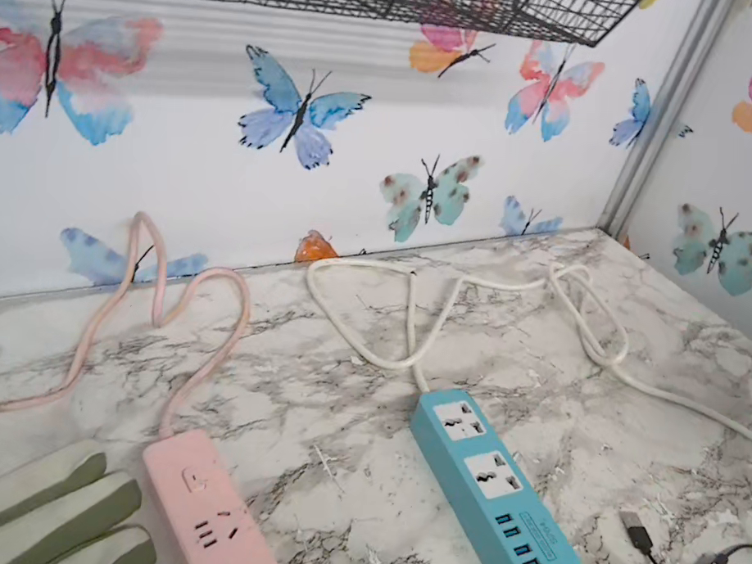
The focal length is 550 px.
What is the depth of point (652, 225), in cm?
86.4
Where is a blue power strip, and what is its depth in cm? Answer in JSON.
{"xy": [527, 557], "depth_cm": 35.4}
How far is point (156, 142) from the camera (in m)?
0.495
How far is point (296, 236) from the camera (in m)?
0.630
